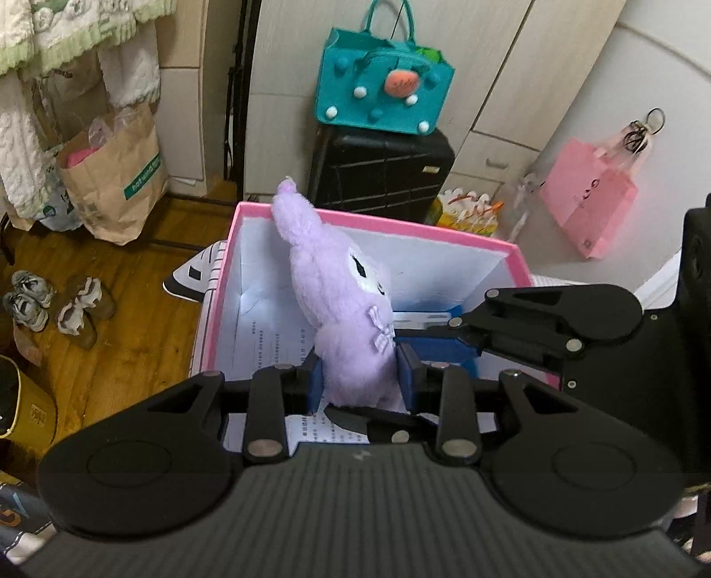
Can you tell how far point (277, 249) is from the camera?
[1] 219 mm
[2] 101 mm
[1] 219 mm
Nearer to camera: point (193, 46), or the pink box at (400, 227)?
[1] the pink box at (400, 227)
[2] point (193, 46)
[1] the pink box at (400, 227)
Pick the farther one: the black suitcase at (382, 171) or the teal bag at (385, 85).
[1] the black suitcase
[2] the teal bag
[1] the black suitcase
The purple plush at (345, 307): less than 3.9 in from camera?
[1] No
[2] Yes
[1] No
